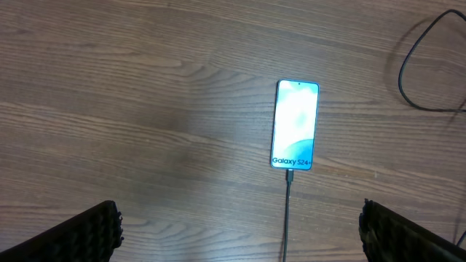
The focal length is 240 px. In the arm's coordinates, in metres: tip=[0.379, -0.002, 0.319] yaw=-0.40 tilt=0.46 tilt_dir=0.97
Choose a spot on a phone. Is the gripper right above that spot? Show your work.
Phone: pixel (296, 105)
Going straight down, the gripper lands at: (213, 150)
Offset right in the picture: about 0.146 m
Offset up in the picture: about 0.081 m
Picture right, in the arm's axes = (cos(yaw), sin(yaw)) = (cos(-0.40), sin(-0.40)) = (0.921, -0.389)
Picture up, in the arm's axes = (-sin(yaw), cos(yaw)) = (0.389, 0.921)
Move = offset right * picture right + offset up * picture up = 0.146 * (0.921, -0.389) + 0.081 * (0.389, 0.921) = (0.166, 0.018) m
Target = tip + move = (0.379, -0.002) + (0.166, 0.018) = (0.545, 0.016) m
Length of the move = sqrt(0.166^2 + 0.018^2) = 0.167 m
Lined up (within 0.02 m)? 0.167 >= 0.02, so no
